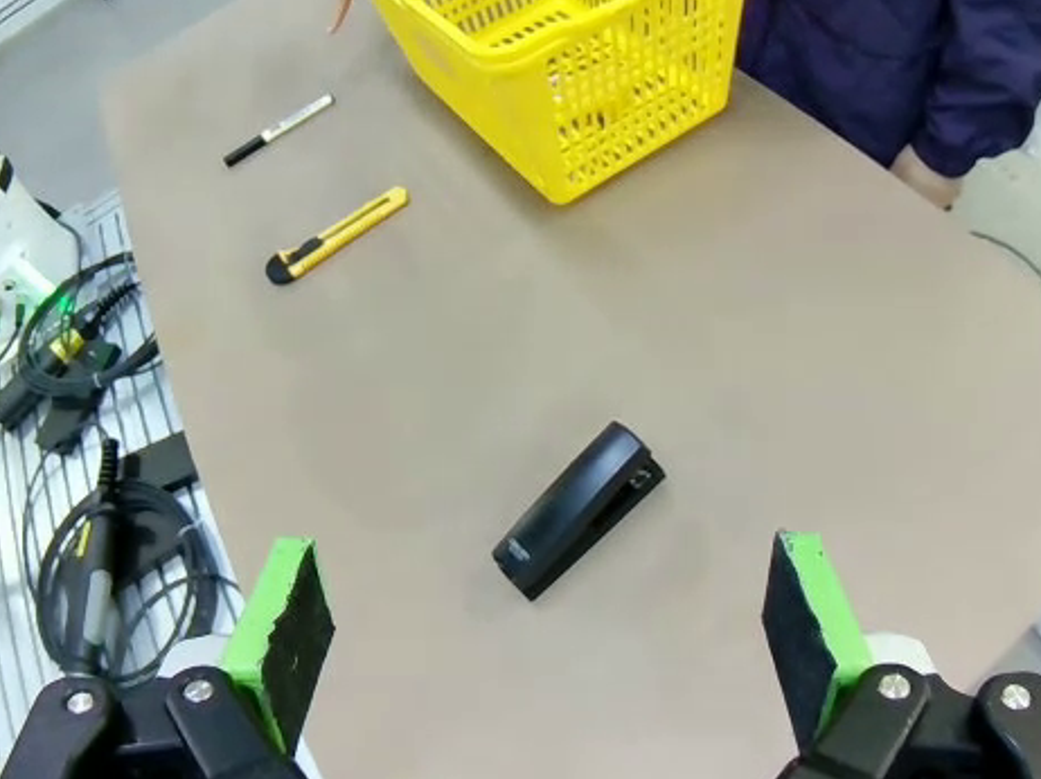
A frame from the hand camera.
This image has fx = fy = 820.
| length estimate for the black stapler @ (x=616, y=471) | 0.113m |
